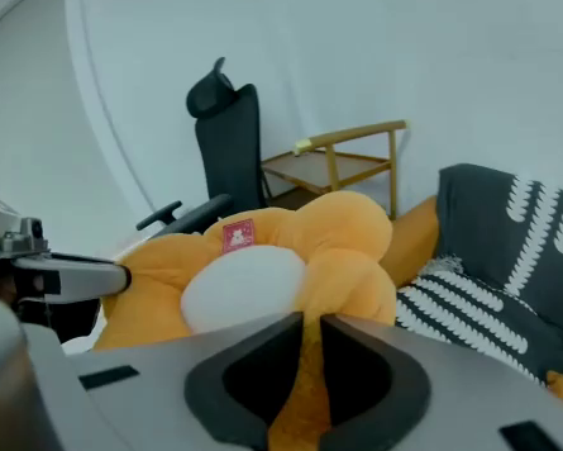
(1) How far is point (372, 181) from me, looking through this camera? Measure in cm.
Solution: I'd say 73.4 cm.
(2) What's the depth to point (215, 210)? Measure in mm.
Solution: 458 mm, roughly.
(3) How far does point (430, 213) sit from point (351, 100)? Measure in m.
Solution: I get 0.525 m.
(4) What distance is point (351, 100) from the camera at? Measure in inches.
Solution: That's 24.8 in.
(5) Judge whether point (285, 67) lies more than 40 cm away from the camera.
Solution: yes
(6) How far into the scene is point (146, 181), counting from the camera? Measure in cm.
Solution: Approximately 88.6 cm.
